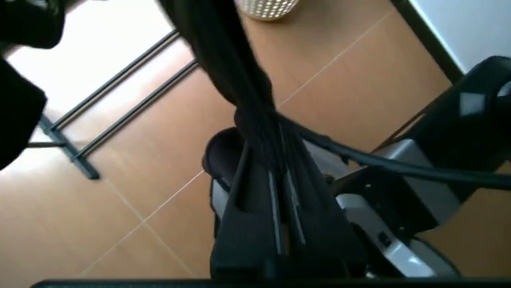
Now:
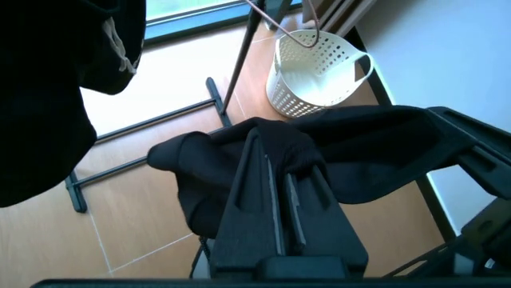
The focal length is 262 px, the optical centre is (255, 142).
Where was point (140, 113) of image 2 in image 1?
[110, 66]
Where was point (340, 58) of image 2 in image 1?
out of view
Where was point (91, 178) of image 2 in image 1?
[90, 146]
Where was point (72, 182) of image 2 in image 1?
[74, 155]
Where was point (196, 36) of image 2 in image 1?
out of view
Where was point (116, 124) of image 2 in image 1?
[91, 85]
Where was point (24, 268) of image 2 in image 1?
[69, 237]
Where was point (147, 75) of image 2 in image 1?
[101, 23]
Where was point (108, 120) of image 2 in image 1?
[82, 84]
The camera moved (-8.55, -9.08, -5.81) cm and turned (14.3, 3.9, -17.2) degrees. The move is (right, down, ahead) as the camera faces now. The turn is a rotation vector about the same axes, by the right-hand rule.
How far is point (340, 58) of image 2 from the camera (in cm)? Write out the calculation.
Match in image 1: out of view, so can't triangulate
Depth ≈ 129.7 cm
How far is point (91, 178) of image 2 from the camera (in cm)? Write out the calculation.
Match in image 1: (90, 146)
Lens distortion: small
Corrected for the turn = (90, 146) rotated by (-14.3, -3.9, 17.2) degrees = (59, 158)
Shift in x = 59 - 91 = -32 px
Pixels from centre = 59 - 255 = -196 px
Depth = (focal length × move right - pixels from centre × move ahead) / shift = (262 × (-8.55) - (-196) × (-5.81)) / (-32) = (-2240.1 - 1138.76) / (-32) = -3378.86 / (-32) = 105.6 cm
